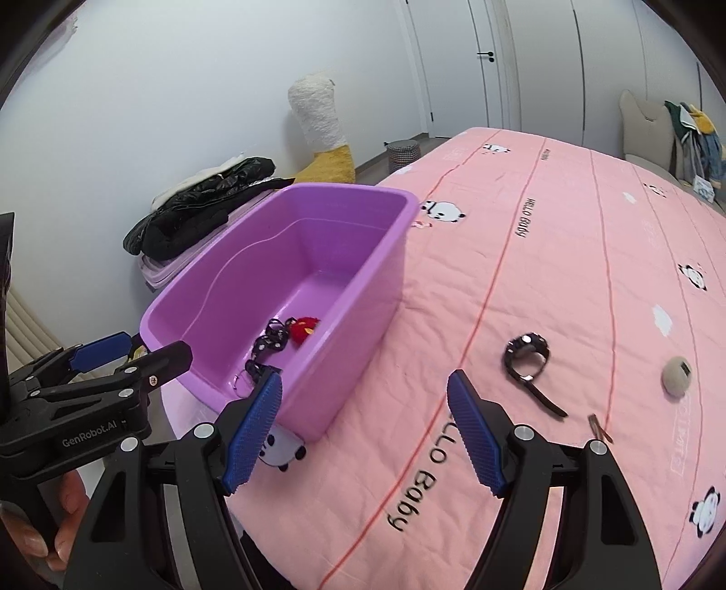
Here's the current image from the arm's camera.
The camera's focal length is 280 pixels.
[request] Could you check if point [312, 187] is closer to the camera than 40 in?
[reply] Yep.
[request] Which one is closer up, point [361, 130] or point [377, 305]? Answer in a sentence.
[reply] The nearer one is point [377, 305].
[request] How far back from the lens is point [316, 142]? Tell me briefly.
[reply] 57.6 in, roughly.
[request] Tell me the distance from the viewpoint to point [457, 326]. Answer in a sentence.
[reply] It's 16.5 in away.
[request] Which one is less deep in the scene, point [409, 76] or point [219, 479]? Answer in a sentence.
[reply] It looks like point [219, 479] is nearer.
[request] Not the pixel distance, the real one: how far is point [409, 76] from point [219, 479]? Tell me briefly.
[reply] Estimated: 128.2 in.
